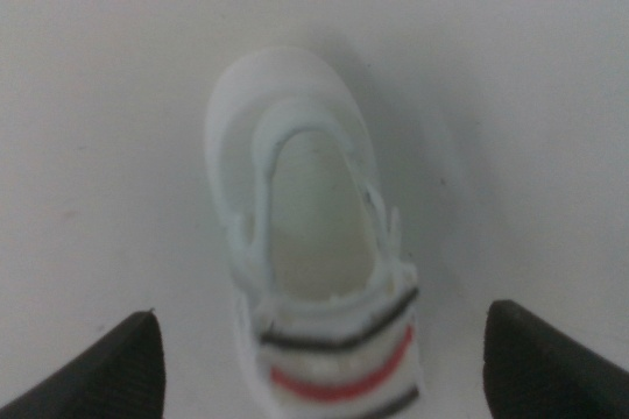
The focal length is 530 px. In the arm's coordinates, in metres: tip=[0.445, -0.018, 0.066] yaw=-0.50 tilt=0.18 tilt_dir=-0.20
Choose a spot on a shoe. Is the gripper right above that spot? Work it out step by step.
Shoe: at (313, 233)
Going straight down, the gripper lands at: (298, 256)
Error right in the picture ≈ 0.006 m
Error up in the picture ≈ 0.006 m
Picture right, in the arm's axes = (cos(yaw), sin(yaw)) = (cos(-0.50), sin(-0.50)) = (0.878, -0.479)
Picture up, in the arm's axes = (-sin(yaw), cos(yaw)) = (0.479, 0.878)
Move = error right × picture right + error up × picture up = 0.006 × (0.878, -0.479) + 0.006 × (0.479, 0.878) = (0.008, 0.002) m
New position = tip + move = (0.445, -0.018) + (0.008, 0.002) = (0.453, -0.016) m
Distance to move = √(0.008² + 0.002²) = 0.008 m
Lined up (within 0.02 m)? 0.008 < 0.02, so yes
